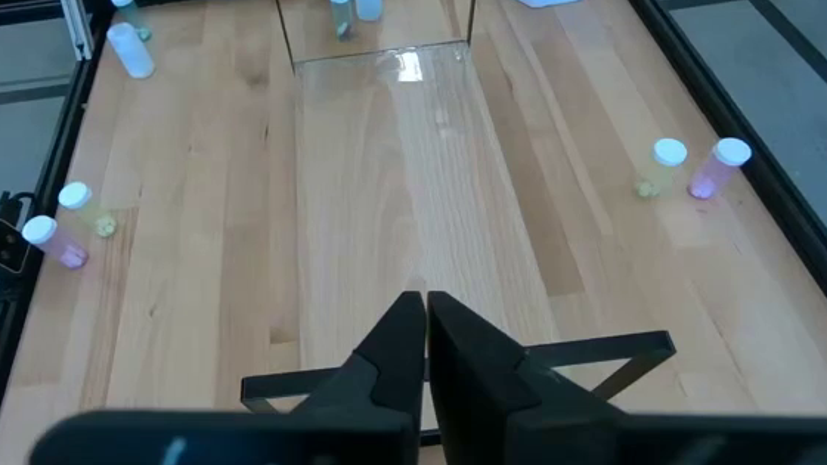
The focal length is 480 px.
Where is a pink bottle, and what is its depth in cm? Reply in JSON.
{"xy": [728, 155], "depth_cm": 41.6}
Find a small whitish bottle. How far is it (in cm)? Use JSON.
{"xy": [76, 198], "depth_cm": 44.5}
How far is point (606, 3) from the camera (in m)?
0.631
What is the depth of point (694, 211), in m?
0.456
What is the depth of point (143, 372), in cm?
41.3
